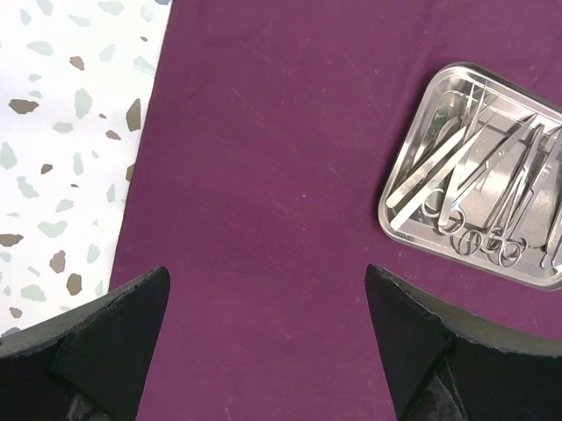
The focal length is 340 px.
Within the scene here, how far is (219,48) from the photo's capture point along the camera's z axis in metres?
0.26

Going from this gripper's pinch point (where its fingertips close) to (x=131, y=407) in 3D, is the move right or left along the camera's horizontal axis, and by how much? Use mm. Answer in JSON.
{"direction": "left", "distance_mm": 42}

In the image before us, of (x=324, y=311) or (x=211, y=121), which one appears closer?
(x=211, y=121)

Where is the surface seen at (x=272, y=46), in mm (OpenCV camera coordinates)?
(-11, -132, 270)

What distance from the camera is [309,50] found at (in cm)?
27.5

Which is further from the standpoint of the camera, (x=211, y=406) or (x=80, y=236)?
(x=211, y=406)

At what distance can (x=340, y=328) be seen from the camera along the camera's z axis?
1.119ft

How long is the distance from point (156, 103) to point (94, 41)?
6.0 centimetres

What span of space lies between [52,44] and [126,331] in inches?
9.70

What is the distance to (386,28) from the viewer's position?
279 mm

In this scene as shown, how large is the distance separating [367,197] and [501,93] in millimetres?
153

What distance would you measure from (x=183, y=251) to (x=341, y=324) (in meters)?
0.17

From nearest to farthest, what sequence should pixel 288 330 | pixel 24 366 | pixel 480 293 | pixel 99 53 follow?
1. pixel 24 366
2. pixel 99 53
3. pixel 288 330
4. pixel 480 293

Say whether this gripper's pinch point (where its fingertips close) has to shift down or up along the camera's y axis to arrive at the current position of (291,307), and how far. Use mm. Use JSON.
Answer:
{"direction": "down", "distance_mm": 66}

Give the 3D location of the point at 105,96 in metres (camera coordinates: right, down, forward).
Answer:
(-0.139, -0.090, 0.261)

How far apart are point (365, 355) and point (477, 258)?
15.1cm

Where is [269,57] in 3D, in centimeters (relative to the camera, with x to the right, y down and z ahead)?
(-1.4, -12.4, 27.1)

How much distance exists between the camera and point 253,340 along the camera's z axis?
33.0 cm

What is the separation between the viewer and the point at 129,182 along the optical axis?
278 mm

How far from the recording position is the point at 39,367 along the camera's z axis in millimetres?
67

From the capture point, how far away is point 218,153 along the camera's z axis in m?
0.28

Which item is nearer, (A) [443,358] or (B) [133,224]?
(A) [443,358]

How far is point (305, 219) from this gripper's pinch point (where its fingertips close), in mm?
163

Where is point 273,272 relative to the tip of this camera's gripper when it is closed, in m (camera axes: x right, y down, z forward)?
(-0.004, 0.030, 0.167)

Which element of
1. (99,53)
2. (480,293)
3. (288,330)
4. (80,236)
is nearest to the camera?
(99,53)

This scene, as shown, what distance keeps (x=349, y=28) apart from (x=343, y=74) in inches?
1.38

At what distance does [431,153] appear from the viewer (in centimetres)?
30.9
